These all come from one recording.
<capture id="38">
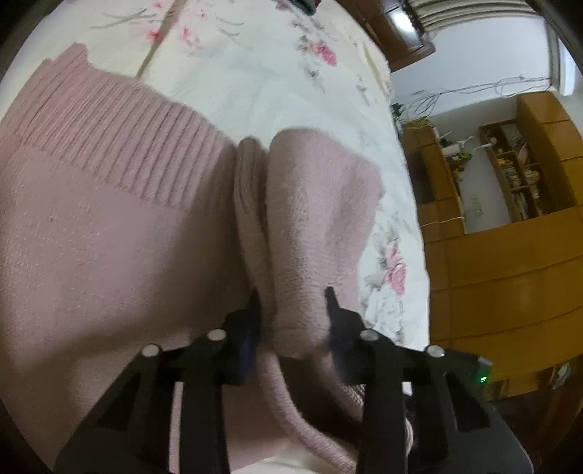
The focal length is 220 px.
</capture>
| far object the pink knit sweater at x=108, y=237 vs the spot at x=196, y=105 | the spot at x=196, y=105 |
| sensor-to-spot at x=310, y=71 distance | 35.3 centimetres |
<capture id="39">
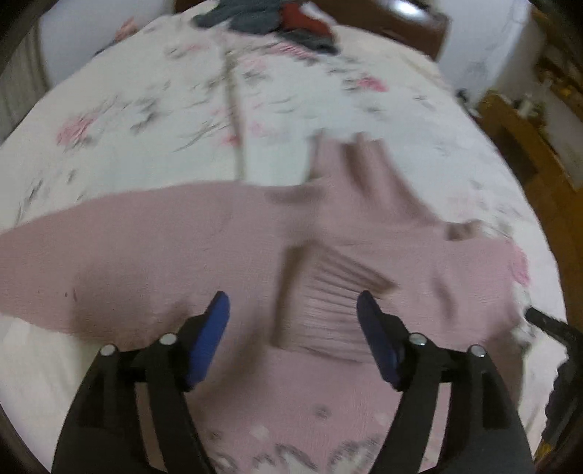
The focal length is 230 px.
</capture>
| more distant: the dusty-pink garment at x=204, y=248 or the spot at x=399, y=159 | the spot at x=399, y=159 |
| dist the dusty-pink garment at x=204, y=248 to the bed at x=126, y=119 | 28.9 centimetres |
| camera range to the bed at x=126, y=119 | 25.9 centimetres |
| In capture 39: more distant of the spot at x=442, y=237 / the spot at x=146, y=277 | the spot at x=442, y=237 |
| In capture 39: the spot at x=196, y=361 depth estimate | 6.7 centimetres |
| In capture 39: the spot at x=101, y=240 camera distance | 16.4 centimetres |
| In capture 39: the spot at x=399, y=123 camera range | 40.1 centimetres |
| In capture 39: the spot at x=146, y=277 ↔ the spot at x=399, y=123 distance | 50.7 centimetres |
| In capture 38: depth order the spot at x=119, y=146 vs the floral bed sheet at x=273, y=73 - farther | the floral bed sheet at x=273, y=73 |
